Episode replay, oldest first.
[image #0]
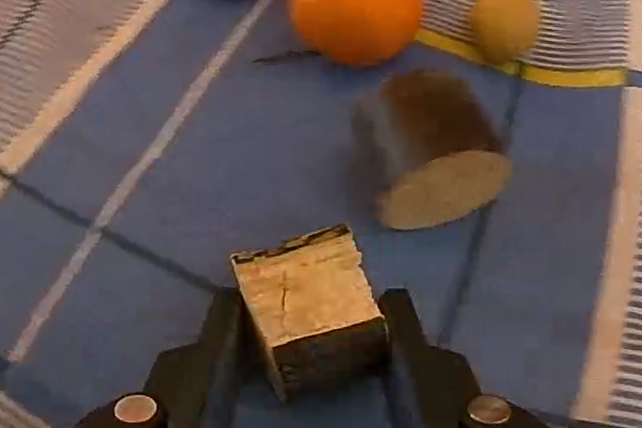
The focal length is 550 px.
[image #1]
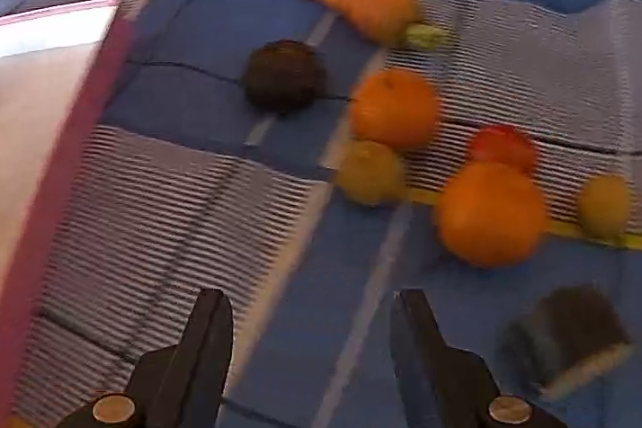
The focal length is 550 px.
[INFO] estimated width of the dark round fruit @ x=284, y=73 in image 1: 4.2 cm
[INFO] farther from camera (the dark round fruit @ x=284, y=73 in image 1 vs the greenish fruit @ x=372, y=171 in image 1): the dark round fruit
